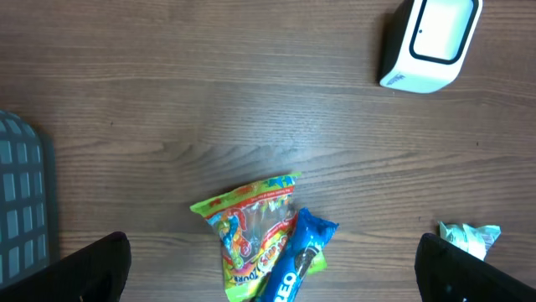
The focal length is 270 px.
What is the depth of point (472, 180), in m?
0.423
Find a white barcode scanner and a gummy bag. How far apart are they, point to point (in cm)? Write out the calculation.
White barcode scanner: at (430, 29), depth ~ 34.0 cm
Gummy bag: at (249, 214), depth ~ 32.9 cm
Offset across the image ~ 32.3 cm
Depth offset = 34.0 - 32.9 = 1.1 cm
Distance = sqrt(offset across the image**2 + depth offset**2) = sqrt(32.3**2 + 1.1**2) = 32.3 cm
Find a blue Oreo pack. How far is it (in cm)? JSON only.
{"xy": [315, 229], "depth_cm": 34.2}
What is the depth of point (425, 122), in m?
0.417
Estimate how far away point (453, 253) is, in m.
0.074
